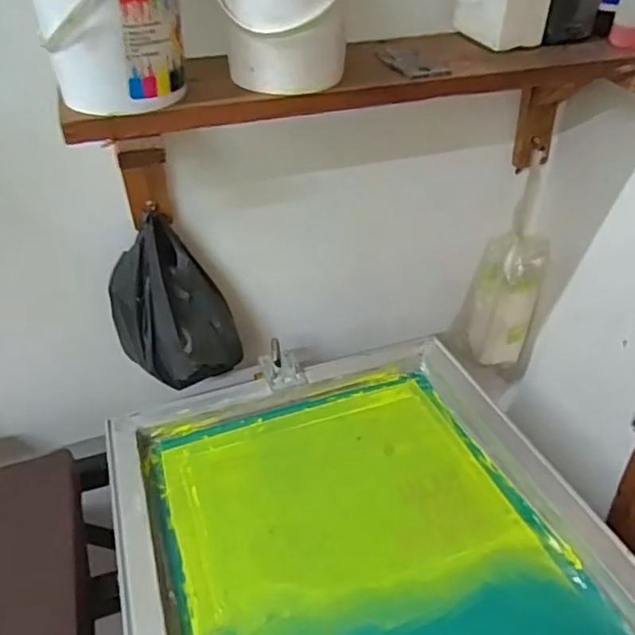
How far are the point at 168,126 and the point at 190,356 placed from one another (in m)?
0.335

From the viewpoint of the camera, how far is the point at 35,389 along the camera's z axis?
3.186ft

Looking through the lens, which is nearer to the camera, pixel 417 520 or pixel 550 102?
pixel 417 520

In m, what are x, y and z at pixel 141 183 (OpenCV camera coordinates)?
(-0.213, -0.162, 0.734)

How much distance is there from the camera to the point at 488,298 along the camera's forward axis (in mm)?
1004

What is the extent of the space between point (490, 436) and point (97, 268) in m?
0.681

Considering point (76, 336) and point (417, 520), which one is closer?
point (417, 520)

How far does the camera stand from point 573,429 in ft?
3.284

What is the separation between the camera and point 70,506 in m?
0.701

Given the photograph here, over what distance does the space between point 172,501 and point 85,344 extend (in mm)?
435

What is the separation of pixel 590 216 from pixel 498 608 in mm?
594

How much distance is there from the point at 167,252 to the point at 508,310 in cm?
56.4

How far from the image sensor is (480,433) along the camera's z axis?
75.0cm

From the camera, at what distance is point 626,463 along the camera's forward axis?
35.07 inches

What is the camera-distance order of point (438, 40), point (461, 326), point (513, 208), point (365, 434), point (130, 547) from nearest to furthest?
point (130, 547) < point (438, 40) < point (365, 434) < point (513, 208) < point (461, 326)

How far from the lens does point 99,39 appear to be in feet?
1.543

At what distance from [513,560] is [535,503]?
80 mm

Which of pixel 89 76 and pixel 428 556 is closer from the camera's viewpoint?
pixel 89 76

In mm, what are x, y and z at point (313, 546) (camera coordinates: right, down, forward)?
(-5, 238, 632)

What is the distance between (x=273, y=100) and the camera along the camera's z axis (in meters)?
0.558

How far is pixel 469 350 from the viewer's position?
3.443 ft

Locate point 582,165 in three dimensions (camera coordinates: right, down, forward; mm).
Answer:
(386, -222, 884)

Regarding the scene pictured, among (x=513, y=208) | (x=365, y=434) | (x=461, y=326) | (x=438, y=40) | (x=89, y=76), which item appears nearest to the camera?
(x=89, y=76)
